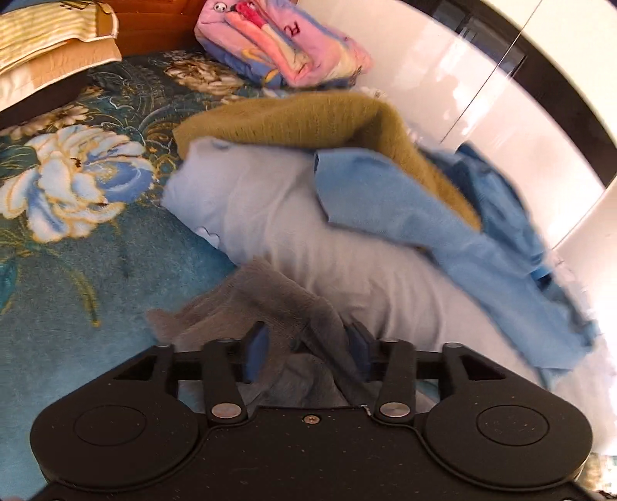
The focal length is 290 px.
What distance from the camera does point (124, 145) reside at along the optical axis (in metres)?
0.274

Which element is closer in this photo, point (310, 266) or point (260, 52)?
point (310, 266)

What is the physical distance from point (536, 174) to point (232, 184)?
1.694m

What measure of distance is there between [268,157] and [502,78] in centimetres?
148.4

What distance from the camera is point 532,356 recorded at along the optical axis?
249 mm

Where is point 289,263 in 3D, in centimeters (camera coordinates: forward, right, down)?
(21.4, -1.7, 0.4)

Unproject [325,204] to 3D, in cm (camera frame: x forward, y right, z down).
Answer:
(23.3, 1.0, -4.3)

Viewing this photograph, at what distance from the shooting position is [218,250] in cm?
24.5

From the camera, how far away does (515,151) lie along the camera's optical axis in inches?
47.06

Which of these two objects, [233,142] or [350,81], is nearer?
[233,142]

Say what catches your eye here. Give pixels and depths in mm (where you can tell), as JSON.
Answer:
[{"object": "teal floral bedspread", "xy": [77, 261], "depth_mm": 171}, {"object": "grey knit garment", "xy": [246, 304]}, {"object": "pale blue pillow", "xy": [270, 216], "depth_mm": 215}, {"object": "olive knit", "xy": [308, 115], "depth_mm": 263}, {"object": "light blue garment", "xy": [405, 207], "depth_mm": 234}]

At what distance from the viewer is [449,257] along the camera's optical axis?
0.846 feet

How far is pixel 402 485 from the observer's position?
1.49 inches

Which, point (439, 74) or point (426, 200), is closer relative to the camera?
point (426, 200)

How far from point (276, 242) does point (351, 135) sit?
5.73 inches

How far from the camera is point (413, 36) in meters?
1.042

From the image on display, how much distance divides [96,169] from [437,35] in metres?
1.505

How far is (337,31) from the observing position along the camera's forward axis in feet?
3.056
